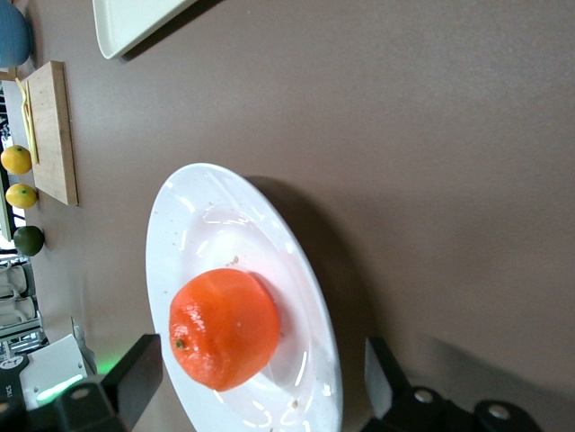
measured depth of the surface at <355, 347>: 20 centimetres
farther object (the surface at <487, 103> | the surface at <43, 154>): The surface at <43, 154>
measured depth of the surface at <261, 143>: 24 centimetres
